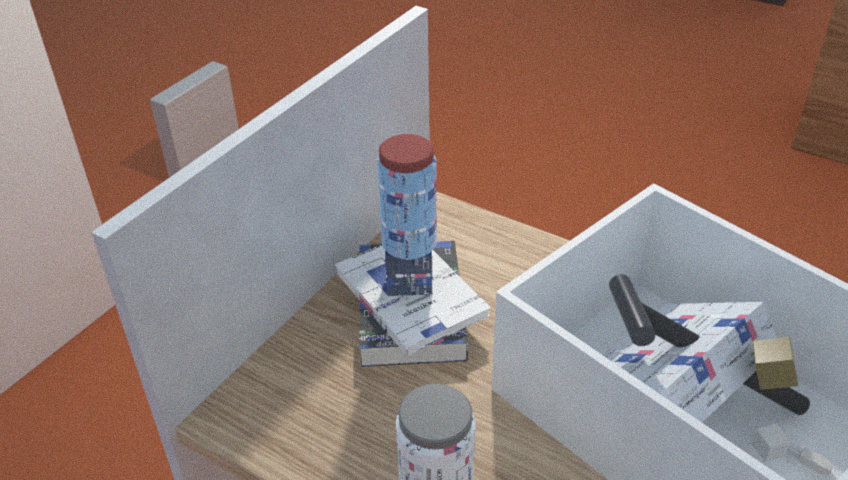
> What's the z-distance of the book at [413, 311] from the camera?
1.150 m
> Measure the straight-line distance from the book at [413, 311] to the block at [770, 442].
0.457 m
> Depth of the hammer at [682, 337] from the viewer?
1.000 m
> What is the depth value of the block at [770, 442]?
1.006 m
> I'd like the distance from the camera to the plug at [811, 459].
1.004 m
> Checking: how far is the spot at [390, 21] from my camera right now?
3.723 m
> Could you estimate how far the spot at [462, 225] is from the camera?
1.365 m
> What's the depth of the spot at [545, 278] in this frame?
1.049 m
